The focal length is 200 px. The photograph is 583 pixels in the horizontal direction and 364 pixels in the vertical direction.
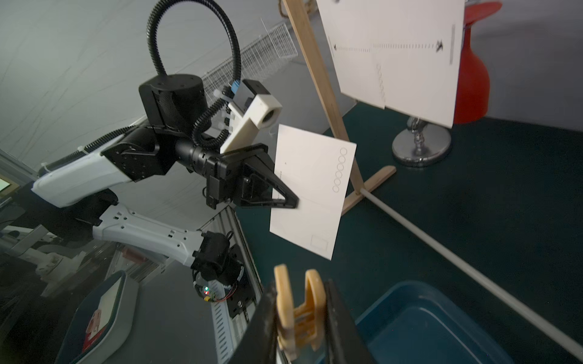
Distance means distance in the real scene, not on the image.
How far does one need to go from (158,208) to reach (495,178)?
96.5 centimetres

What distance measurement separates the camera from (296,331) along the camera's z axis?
7.4 centimetres

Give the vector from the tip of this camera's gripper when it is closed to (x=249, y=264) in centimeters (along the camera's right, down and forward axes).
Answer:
(-13.8, 17.6, 47.6)

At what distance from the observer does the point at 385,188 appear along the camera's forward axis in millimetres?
558

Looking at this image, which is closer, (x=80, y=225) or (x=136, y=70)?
(x=80, y=225)

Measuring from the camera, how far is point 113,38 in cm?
51.5

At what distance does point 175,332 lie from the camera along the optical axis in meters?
0.532

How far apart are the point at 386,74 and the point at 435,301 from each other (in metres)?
0.329

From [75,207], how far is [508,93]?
3.100ft

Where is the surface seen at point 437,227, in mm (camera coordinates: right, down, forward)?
(291, 99, 432)

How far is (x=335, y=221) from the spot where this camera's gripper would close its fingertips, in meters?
0.173

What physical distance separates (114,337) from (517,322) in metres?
0.890

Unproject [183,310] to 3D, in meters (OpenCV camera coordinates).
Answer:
(-0.321, 0.346, 0.568)

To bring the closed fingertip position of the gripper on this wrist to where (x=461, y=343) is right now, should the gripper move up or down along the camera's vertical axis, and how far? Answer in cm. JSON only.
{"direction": "down", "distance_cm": 17.9}

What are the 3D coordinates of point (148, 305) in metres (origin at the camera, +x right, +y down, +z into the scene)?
(-0.472, 0.375, 0.642)

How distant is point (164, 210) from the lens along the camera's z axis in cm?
72.7

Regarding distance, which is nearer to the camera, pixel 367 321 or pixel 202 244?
pixel 367 321

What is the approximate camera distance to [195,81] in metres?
0.265

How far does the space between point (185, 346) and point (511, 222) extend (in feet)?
2.439

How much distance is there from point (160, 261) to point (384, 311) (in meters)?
0.785

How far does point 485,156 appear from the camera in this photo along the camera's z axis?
0.495 m

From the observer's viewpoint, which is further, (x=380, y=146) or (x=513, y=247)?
(x=380, y=146)

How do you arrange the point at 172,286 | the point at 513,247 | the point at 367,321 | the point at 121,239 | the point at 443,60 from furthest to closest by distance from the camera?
the point at 172,286
the point at 121,239
the point at 513,247
the point at 367,321
the point at 443,60

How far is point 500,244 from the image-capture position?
365mm

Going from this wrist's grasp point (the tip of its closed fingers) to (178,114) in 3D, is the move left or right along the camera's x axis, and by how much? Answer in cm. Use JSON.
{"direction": "left", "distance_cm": 15.3}

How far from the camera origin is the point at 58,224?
0.355m

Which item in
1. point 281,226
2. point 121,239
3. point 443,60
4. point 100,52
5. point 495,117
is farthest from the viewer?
point 495,117
